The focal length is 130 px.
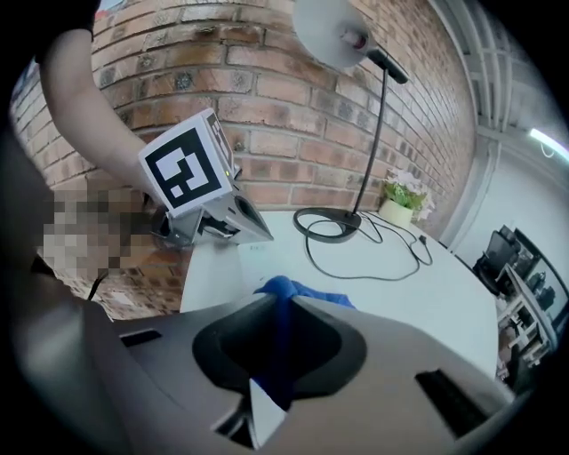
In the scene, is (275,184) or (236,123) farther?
(275,184)

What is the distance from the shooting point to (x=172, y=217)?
109 mm

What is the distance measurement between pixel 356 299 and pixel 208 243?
0.816ft

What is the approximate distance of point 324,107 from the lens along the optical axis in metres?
0.245

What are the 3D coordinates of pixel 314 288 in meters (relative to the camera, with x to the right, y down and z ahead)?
(0.043, 0.085, 0.171)

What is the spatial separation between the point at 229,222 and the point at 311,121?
11.50 inches

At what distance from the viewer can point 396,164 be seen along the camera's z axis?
40.8cm

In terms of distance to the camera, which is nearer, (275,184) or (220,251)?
(220,251)

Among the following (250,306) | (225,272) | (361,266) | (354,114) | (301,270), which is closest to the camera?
(250,306)

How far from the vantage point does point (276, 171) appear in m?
0.304

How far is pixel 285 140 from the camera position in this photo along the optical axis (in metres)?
0.269

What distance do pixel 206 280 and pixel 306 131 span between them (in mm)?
348

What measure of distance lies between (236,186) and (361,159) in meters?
0.376

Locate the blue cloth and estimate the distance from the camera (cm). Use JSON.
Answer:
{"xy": [283, 289], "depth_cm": 10.9}

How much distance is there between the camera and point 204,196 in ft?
0.329

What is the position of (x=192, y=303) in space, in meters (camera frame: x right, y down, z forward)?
(-0.104, 0.089, 0.123)

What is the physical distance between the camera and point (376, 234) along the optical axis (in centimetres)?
33.2

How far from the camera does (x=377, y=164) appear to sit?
1.249ft
